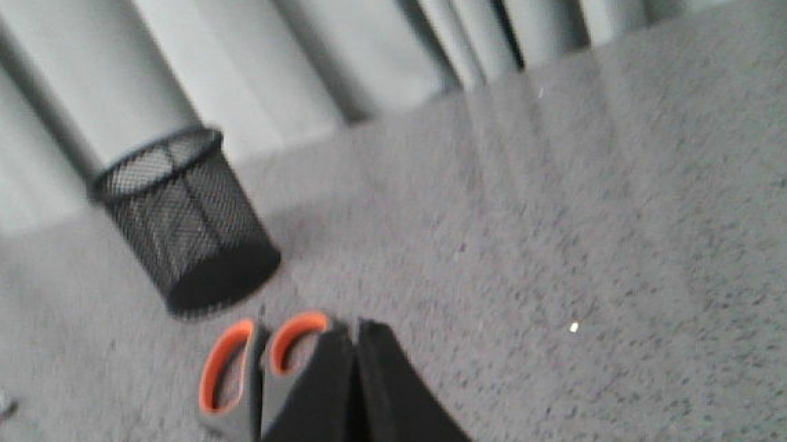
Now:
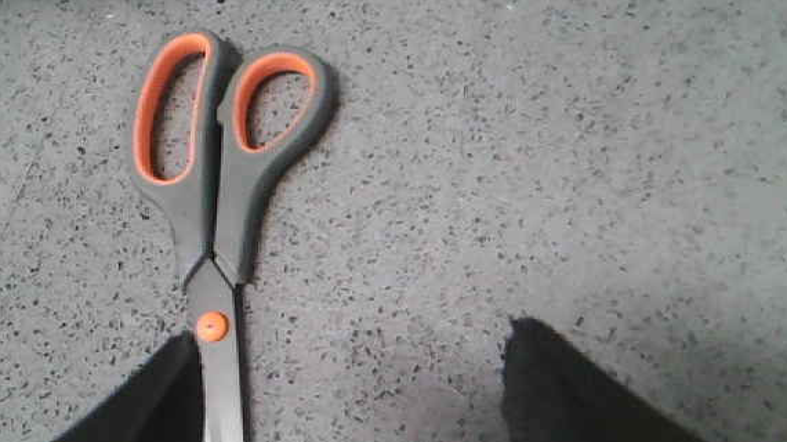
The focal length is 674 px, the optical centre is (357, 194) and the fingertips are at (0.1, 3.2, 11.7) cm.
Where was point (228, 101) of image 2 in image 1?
[267, 350]
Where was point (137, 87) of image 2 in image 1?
[202, 364]
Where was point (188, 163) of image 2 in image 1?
[239, 392]
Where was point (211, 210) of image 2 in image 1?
[257, 418]
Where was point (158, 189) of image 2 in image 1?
[218, 418]
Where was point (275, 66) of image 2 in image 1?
[301, 327]
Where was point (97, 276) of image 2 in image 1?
out of view
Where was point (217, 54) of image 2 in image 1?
[258, 329]
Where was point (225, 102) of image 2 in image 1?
[265, 353]
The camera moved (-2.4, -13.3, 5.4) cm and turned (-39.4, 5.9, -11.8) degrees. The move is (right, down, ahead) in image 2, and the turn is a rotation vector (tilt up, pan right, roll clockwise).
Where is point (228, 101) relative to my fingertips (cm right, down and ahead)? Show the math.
Same point in image 1: (267, 350)
Lens distortion: small
Corrected for the turn = (267, 350) rotated by (39.4, -5.9, 11.8) degrees = (200, -173)
Disparity in y = -173 - 101 = -274 px
Pixels from centre = -173 - 194 = -367 px
Depth = (focal length * move down - pixels from centre * move ahead) / disparity = (674 * (-13.3) - (-367) * 5.4) / (-274) = (-8964.2 - (-1981.8)) / (-274) = -6982.4 / (-274) = 25.5 cm
Right of the camera = (x - centre x) * depth / focal length = (228 - 357) * 25.5 / 674 = -4.9 cm
Down from the camera = (y - centre y) * depth / focal length = (101 - 194) * 25.5 / 674 = -3.5 cm
From the fingertips = (right, down, depth) - fingertips = (-4.9, -3.5, 25.5) - (0.1, 3.2, 11.7) = (-5.0, -6.7, 13.8) cm
Would closing now pinch that exact spot? no
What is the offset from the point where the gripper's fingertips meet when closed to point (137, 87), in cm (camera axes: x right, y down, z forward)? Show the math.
Same point in image 1: (202, 364)
Lens distortion: small
Corrected for the turn = (202, 364) rotated by (39.4, -5.9, 11.8) degrees = (124, -174)
Disparity in y = -174 - 87 = -261 px
Pixels from centre = -174 - 194 = -368 px
Depth = (focal length * move down - pixels from centre * move ahead) / disparity = (674 * (-13.3) - (-368) * 5.4) / (-261) = (-8964.2 - (-1987.2)) / (-261) = -6977 / (-261) = 26.7 cm
Right of the camera = (x - centre x) * depth / focal length = (137 - 357) * 26.7 / 674 = -8.7 cm
Down from the camera = (y - centre y) * depth / focal length = (87 - 194) * 26.7 / 674 = -4.2 cm
From the fingertips = (right, down, depth) - fingertips = (-8.7, -4.2, 26.7) - (0.1, 3.2, 11.7) = (-8.8, -7.4, 15.0) cm
Would closing now pinch that exact spot? no
